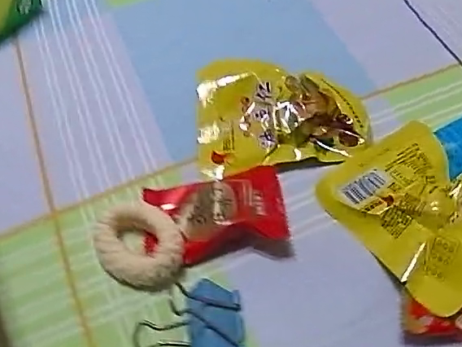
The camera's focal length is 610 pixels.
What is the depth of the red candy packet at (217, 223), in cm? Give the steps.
Actual span ~ 3.8 cm
Edges: (209, 180), (222, 247)
Apparent span = sqrt((222 - 209)**2 + (247 - 180)**2) = 68 px
Distance from the camera = focal length * actual span / apparent span = 610 * 3.8 / 68 = 34.1 cm
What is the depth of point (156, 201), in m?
0.34
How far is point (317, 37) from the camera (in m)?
0.43
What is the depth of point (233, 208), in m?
0.32
